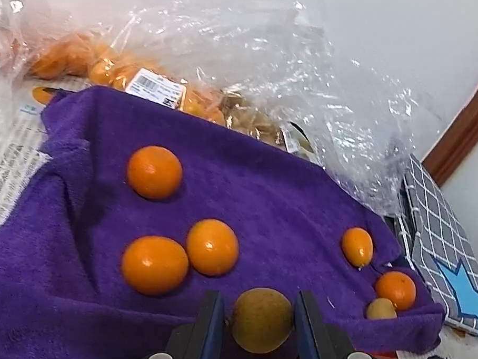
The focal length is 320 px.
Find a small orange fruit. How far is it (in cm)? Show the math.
Position in the image: (153, 265)
Edge pixels: (154, 236), (154, 295)
Span in pixels = 295 - 236 = 59 px
Actual span ≈ 3.1 cm
Depth = focal length × actual span / span in pixels = 320 × 3.1 / 59 = 16.8 cm
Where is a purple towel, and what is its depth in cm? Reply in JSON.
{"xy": [48, 303], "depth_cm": 9.9}
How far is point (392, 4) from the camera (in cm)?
42.3
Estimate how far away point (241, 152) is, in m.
0.318
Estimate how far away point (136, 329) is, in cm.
12.2
